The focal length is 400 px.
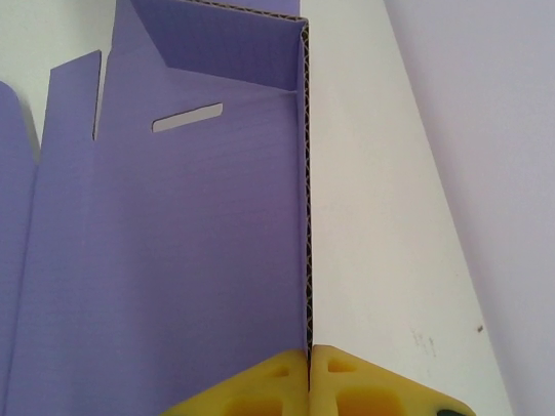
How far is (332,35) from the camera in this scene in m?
0.430

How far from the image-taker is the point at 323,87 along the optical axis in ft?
1.298

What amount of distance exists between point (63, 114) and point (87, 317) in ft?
0.343

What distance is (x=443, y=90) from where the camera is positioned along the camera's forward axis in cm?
49.8

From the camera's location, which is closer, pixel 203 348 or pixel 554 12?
pixel 203 348

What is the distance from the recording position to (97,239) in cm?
18.0

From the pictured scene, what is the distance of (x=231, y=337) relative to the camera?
0.152 metres

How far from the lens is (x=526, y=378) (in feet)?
1.497

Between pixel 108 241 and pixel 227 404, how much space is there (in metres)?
0.127

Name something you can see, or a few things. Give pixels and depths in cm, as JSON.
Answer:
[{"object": "paper box", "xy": [173, 256], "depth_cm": 16.7}]

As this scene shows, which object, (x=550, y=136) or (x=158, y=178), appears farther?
(x=550, y=136)

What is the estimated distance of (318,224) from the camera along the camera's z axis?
1.118 feet

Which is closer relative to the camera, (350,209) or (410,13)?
(350,209)

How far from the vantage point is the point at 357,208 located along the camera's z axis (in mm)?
383

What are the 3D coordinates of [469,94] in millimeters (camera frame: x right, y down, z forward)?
(232, -137, 474)

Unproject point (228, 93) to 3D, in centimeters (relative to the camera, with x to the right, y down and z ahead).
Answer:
(-2.2, -5.1, 17.9)

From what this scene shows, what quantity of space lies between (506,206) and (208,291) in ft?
1.374

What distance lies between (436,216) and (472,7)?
251mm
